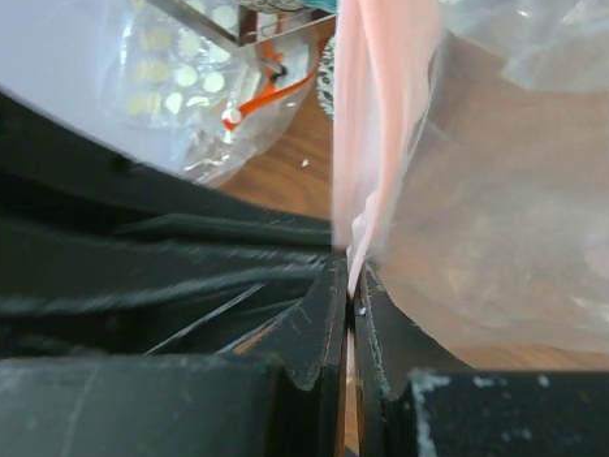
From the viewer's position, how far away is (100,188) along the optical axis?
0.463 feet

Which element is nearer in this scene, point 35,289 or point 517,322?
point 35,289

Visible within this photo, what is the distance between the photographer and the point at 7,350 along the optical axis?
131 mm

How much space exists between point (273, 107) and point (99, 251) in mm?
431

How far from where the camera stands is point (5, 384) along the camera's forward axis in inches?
1.40

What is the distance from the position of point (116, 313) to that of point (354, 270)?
6.8cm

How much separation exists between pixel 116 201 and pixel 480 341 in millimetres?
297

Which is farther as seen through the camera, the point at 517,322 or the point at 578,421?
the point at 517,322

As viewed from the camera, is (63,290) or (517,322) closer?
(63,290)

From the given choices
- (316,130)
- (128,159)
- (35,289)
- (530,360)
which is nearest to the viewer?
(35,289)

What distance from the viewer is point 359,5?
0.137 metres

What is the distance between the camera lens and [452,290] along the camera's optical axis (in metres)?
0.354

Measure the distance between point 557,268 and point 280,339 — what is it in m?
0.298

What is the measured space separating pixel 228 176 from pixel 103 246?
484mm

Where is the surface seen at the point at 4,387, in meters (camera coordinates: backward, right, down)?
(-0.035, -0.019, 0.010)

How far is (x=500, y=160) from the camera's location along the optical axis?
378 millimetres

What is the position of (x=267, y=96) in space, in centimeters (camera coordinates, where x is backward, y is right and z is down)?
(-52.4, -3.7, -13.4)

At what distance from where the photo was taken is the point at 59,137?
13.9 cm

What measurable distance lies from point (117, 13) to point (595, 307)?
60.4cm

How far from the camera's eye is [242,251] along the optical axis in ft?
0.497

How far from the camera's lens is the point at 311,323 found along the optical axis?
0.319ft

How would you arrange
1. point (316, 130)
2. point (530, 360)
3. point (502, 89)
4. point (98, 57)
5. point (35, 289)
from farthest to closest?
point (98, 57) > point (316, 130) > point (502, 89) > point (530, 360) > point (35, 289)

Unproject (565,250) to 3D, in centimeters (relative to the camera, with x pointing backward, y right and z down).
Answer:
(-33.2, 17.7, 1.5)
